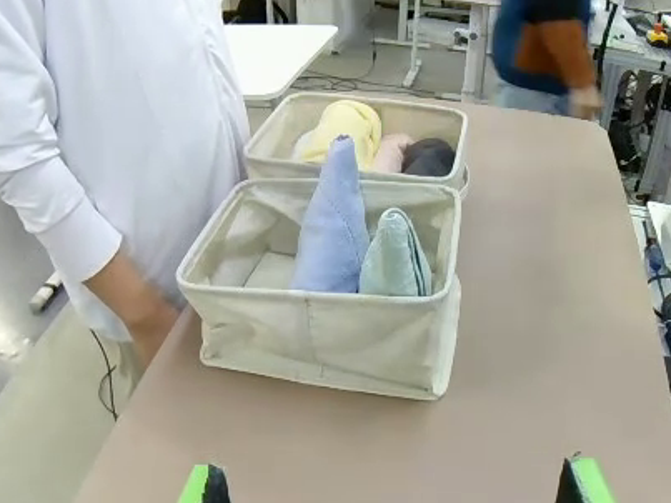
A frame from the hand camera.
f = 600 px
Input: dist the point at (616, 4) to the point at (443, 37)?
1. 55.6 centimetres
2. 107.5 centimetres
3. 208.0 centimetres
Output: 3
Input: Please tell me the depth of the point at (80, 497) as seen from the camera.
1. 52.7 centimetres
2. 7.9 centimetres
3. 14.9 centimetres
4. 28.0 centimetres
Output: 1
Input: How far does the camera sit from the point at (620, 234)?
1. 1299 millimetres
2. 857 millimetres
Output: 2
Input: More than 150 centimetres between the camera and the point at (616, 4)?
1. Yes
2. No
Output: 1
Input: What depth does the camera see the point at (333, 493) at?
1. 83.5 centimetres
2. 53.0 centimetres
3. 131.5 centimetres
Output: 2
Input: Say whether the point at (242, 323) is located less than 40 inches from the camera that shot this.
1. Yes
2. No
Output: 1
